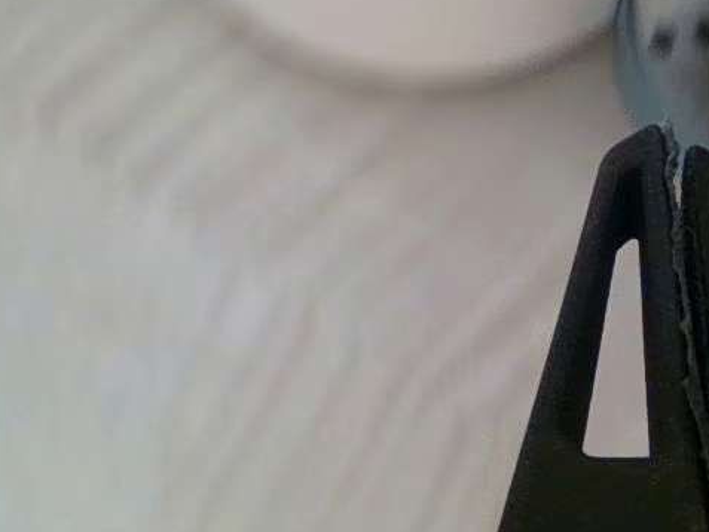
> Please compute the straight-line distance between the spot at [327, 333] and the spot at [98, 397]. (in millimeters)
80 mm
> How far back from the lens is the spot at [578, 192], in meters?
0.345 m
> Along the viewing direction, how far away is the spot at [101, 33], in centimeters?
38.5 cm
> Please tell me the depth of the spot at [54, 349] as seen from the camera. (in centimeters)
36.8 cm
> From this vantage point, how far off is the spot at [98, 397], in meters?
0.363 m
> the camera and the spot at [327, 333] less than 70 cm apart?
yep
